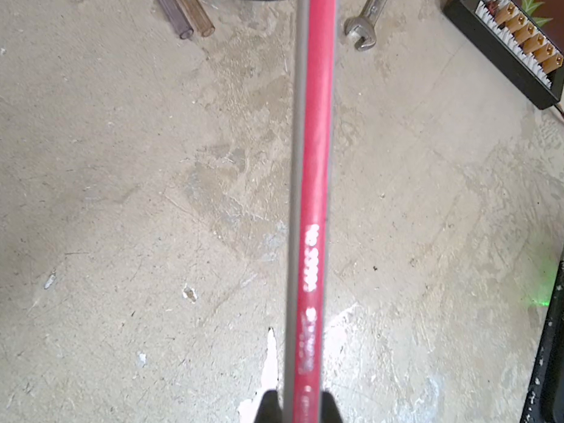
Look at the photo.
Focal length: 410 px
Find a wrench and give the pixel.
371,8

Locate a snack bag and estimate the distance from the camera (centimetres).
Can't see any snack bag

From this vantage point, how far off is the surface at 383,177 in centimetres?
30.9

